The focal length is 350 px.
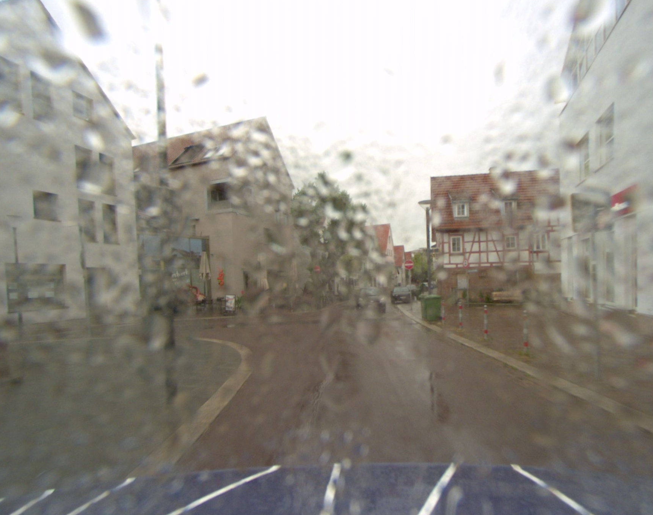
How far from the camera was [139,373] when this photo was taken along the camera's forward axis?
6.64m

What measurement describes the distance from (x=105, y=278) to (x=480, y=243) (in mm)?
25043

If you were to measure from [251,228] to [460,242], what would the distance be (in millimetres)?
17925

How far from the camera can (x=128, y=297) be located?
21.7 meters

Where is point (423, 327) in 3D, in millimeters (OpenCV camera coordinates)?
(3812, 2773, 13217)

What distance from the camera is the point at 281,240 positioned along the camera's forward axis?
108 ft

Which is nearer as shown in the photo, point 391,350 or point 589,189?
point 391,350

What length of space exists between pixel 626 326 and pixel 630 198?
3488 mm

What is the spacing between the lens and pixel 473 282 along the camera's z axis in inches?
1007

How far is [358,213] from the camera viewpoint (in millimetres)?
30033

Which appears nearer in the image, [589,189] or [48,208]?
[589,189]

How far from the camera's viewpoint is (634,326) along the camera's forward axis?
28.4ft

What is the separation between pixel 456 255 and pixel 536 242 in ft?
20.6

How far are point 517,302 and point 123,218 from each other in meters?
24.3

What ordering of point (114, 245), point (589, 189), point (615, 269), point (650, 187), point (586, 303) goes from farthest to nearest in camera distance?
point (114, 245) → point (586, 303) → point (589, 189) → point (615, 269) → point (650, 187)

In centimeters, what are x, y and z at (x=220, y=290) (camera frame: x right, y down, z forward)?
(-796, 261, 2637)

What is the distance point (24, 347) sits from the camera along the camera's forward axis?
416 inches

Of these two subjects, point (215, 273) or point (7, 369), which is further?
point (215, 273)

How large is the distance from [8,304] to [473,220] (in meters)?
27.9

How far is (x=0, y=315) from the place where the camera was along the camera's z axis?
15.9m

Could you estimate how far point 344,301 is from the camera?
111 ft

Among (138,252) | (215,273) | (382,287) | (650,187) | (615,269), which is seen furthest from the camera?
(382,287)

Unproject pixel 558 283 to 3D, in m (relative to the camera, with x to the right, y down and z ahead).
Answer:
(16.06, 1.86, 23.16)
